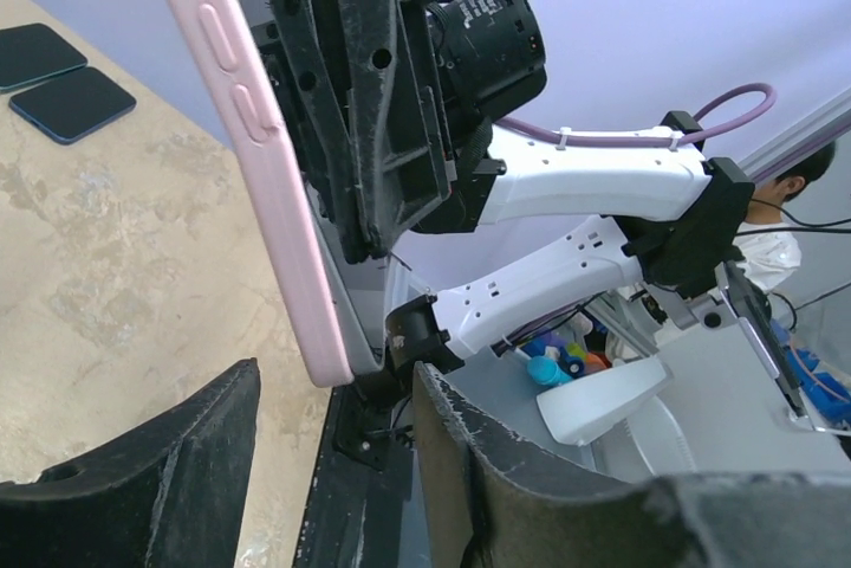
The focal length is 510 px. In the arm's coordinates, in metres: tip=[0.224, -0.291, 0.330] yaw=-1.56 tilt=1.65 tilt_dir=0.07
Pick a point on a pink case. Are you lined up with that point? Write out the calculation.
Pink case: at (220, 59)
Where the gripper would land, going straight down: (335, 371)
Offset right in the image ~ -0.066 m
Offset up in the image ~ 0.007 m
Image right, in the arm's axes = (cos(yaw), sin(yaw)) = (cos(-1.56), sin(-1.56)) = (0.011, -1.000)
Image up, in the arm's axes = (-sin(yaw), cos(yaw)) = (1.000, 0.011)
Move = offset right * image right + offset up * image up = -0.066 * (0.011, -1.000) + 0.007 * (1.000, 0.011) = (0.006, 0.066) m
Goal = tip + move = (0.224, -0.291) + (0.006, 0.066) = (0.230, -0.225) m
Length of the move = sqrt(0.006**2 + 0.066**2) = 0.066 m
Lined up (within 0.02 m)? 0.066 >= 0.02, so no
